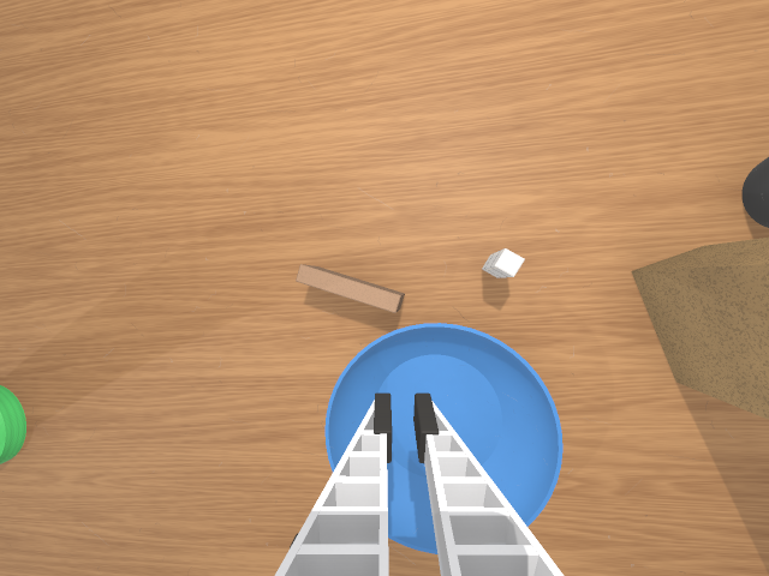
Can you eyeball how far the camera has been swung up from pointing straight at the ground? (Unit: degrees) approximately 8°
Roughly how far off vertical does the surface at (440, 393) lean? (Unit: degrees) approximately 90°
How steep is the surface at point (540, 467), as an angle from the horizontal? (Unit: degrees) approximately 61°
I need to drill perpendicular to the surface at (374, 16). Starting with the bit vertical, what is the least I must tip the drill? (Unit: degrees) approximately 0°
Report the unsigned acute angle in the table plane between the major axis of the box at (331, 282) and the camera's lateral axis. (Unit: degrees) approximately 17°
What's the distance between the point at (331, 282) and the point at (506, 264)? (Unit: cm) approximately 13.0 centimeters
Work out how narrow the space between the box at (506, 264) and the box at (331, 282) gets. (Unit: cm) approximately 7.0 centimeters
